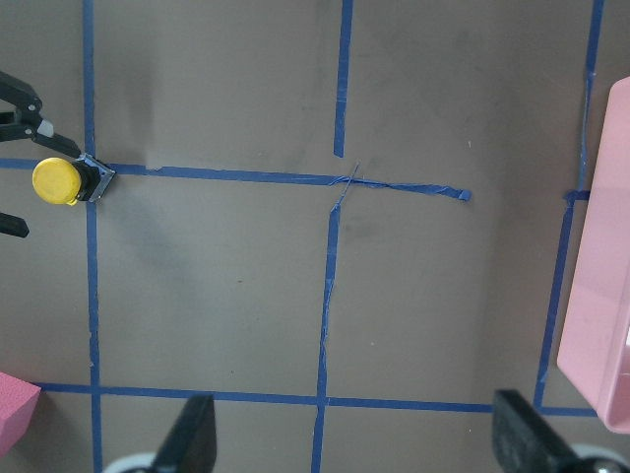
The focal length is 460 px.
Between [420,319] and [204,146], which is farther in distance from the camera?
[420,319]

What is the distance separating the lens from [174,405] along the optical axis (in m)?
0.49

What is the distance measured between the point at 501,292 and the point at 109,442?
17.74 inches

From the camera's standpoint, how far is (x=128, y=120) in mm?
441

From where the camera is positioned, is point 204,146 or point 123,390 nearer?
point 204,146

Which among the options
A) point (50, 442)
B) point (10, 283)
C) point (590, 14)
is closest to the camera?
point (590, 14)

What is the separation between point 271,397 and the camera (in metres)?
0.49

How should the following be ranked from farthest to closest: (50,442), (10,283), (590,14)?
(50,442)
(10,283)
(590,14)

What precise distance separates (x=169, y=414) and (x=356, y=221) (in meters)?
0.29

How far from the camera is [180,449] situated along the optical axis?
0.11 m

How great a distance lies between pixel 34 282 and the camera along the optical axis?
0.47m

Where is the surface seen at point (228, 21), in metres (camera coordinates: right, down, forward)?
(-0.081, -0.202, 0.425)

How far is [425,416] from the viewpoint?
0.49 m

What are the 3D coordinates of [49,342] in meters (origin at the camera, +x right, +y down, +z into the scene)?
(-0.280, 0.109, 0.479)

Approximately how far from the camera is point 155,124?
441 mm

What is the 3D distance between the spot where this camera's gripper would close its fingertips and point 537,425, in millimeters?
62

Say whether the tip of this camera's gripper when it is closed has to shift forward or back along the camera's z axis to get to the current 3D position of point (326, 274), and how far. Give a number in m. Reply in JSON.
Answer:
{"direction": "forward", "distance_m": 0.307}

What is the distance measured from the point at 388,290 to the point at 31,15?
1.414 feet

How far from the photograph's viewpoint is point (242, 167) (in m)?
0.45

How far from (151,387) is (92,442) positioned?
9.5cm

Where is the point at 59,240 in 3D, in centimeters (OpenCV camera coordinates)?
(-25.9, 0.3, 46.0)

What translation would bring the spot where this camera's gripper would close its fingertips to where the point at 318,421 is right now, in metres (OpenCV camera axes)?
(-0.010, 0.141, 0.336)

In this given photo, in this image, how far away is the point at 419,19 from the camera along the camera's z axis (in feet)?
1.40

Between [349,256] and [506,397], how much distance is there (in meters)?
0.33

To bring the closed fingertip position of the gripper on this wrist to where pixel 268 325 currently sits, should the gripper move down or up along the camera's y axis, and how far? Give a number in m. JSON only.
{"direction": "down", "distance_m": 0.033}

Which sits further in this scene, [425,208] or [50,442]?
[50,442]

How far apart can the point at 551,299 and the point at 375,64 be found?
29.8cm
